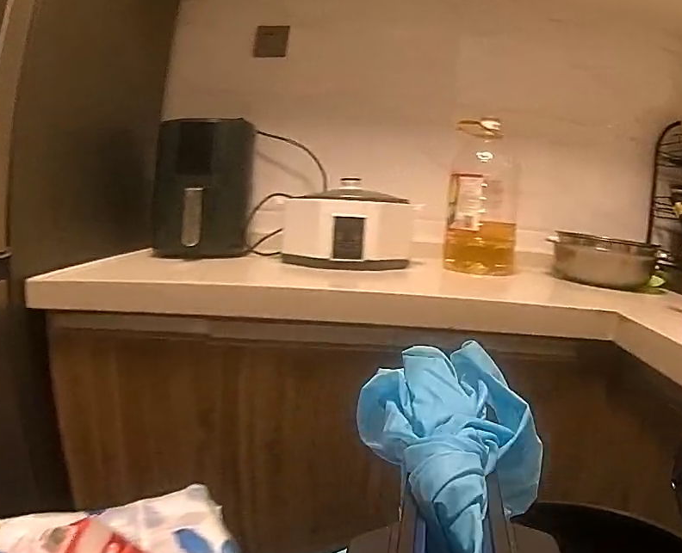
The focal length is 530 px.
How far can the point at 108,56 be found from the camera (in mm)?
987

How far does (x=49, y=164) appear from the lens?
2.789 feet

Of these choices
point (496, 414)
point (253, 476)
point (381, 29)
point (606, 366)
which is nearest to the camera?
point (496, 414)

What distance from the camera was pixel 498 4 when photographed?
123.4 centimetres

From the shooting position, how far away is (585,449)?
789 millimetres

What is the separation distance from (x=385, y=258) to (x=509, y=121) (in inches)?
21.41

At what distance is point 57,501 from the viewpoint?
84.3cm

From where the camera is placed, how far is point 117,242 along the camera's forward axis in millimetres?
1153

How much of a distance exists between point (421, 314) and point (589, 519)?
46.0 centimetres

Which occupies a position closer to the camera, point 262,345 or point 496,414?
point 496,414

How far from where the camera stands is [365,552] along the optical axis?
88 millimetres

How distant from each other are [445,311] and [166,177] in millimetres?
673

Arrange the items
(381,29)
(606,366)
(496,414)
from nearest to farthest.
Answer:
1. (496,414)
2. (606,366)
3. (381,29)

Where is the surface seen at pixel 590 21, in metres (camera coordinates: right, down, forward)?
(0.623, -0.722, 1.214)

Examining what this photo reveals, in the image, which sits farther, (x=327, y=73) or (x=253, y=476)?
(x=327, y=73)

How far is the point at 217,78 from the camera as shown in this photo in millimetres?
1306

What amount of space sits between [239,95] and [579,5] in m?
0.904

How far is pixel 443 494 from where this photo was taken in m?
0.103

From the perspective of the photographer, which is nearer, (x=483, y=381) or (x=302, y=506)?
(x=483, y=381)

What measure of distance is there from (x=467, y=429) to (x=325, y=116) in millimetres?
1255

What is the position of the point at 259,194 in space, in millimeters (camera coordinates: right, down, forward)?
(-206, -206, 1316)

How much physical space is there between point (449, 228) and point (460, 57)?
1.598ft

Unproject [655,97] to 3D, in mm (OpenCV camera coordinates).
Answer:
(823, -531, 1222)
